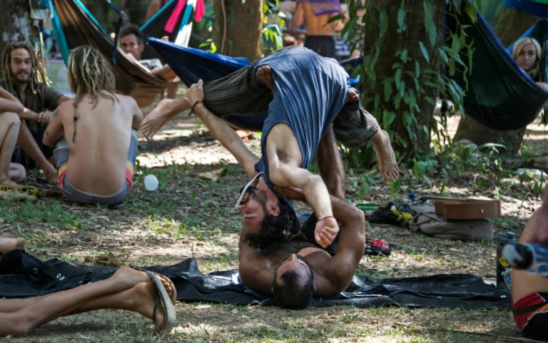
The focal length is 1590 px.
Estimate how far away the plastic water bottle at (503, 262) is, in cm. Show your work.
Edges: (509, 230), (508, 290)
Real size ≈ 28.9 cm
Size in the image = √((509 − 508)² + (290 − 230)²) = 60 px
Distance from the camera = focal length × real size / size in the image = 1590 × 28.9 / 60 = 765.9 cm
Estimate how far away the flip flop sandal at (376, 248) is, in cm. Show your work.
Edges: (365, 246), (391, 248)
Real size ≈ 15.3 cm
Size in the image = √((391 − 365)² + (248 − 246)²) = 26 px
Distance from the camera = focal length × real size / size in the image = 1590 × 15.3 / 26 = 935.7 cm
